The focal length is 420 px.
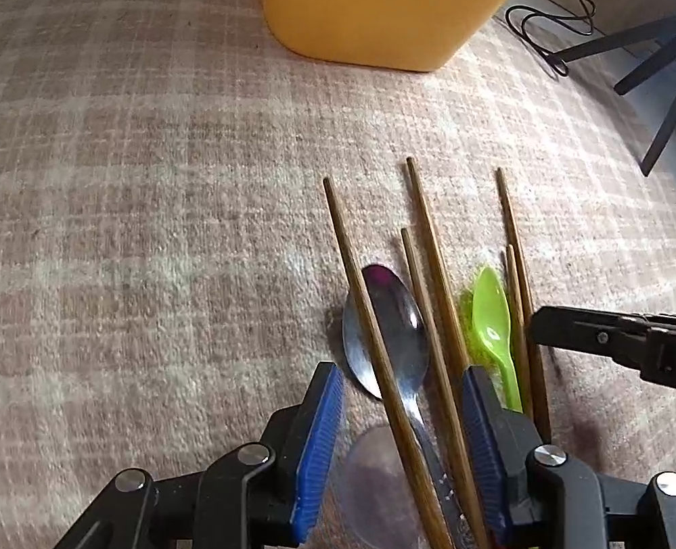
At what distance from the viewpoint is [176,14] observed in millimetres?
185

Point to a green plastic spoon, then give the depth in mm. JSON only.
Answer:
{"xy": [491, 324], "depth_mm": 174}

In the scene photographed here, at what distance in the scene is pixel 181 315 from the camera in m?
0.137

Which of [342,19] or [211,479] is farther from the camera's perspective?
[342,19]

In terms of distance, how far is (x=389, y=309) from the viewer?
15.5 centimetres

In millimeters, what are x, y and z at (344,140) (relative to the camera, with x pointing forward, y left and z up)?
(191, -2, 63)

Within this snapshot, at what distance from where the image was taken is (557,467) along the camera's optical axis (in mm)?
65

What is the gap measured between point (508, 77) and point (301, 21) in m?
0.183

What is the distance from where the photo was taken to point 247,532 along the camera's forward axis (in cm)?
5.9

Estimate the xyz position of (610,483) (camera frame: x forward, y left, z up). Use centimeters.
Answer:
(6.3, -5.3, -4.3)

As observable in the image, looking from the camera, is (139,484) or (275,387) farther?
(275,387)

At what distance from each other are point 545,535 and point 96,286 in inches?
5.77

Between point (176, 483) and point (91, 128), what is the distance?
5.67 inches

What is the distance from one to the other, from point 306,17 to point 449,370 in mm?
180

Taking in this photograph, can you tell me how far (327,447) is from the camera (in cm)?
9.5

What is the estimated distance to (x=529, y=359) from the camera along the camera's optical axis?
18.3cm

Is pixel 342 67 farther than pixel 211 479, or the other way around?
pixel 342 67

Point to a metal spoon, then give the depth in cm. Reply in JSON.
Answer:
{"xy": [396, 331], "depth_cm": 15.4}

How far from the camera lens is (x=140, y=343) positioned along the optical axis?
0.128 m

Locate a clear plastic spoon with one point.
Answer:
(389, 493)
